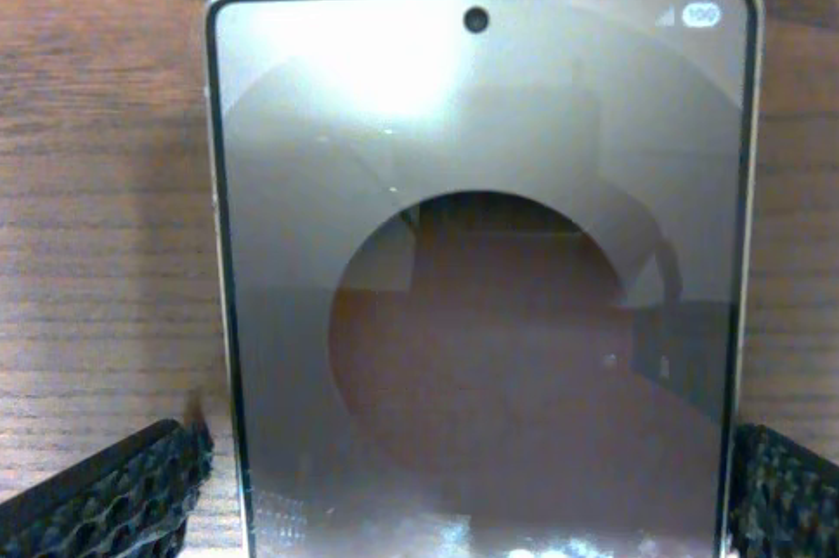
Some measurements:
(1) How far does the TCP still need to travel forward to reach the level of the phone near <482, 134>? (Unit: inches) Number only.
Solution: 0.4
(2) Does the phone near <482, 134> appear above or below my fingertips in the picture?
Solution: above
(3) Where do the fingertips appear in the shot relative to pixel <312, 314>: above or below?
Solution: below
